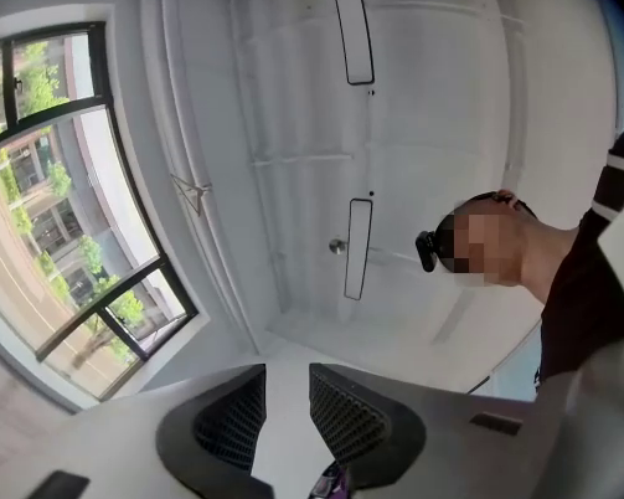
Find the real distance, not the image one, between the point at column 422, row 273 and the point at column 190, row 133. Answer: 2.68 meters
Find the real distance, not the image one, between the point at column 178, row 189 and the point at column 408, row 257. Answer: 2.52 meters
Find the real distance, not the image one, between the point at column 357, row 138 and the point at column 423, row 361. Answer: 3.08 meters
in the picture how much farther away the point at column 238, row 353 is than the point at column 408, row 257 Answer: 0.36 meters
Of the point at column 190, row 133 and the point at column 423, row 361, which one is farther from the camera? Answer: The point at column 423, row 361
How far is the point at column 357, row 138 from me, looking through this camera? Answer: 1.75 meters
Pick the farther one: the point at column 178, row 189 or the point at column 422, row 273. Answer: The point at column 422, row 273
